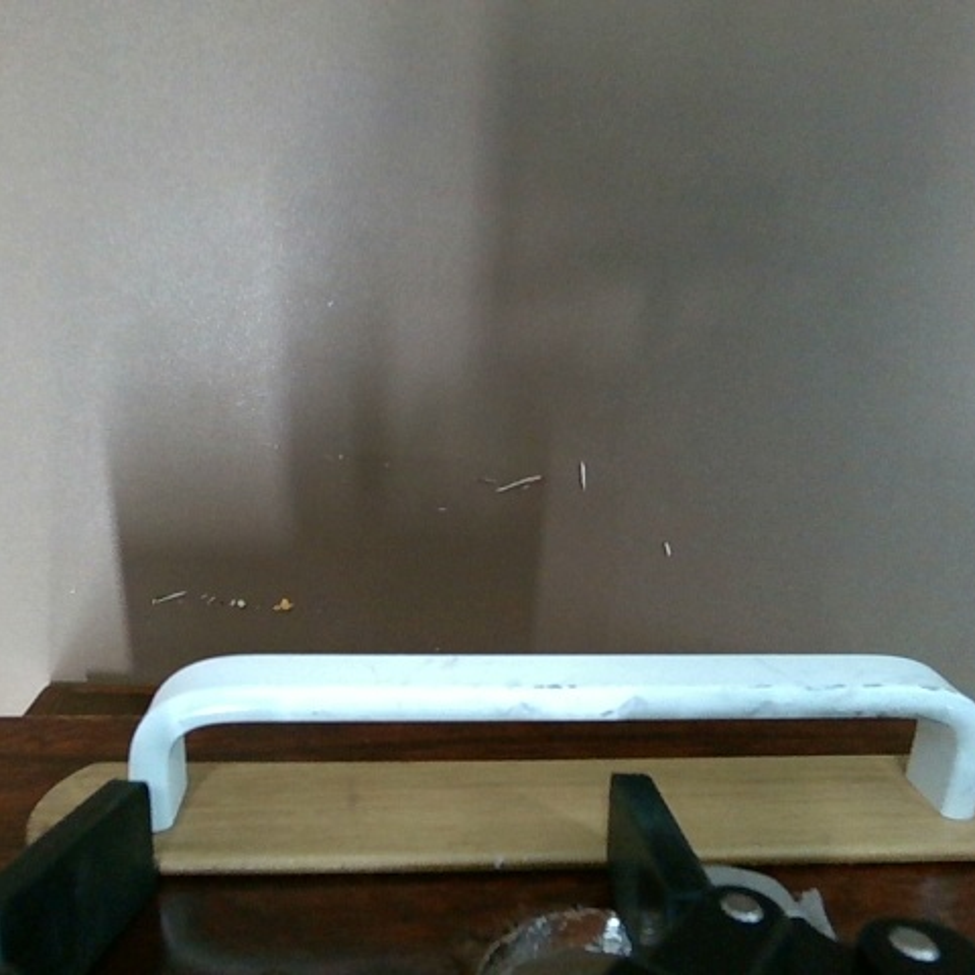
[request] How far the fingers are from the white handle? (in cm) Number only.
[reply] 3.6
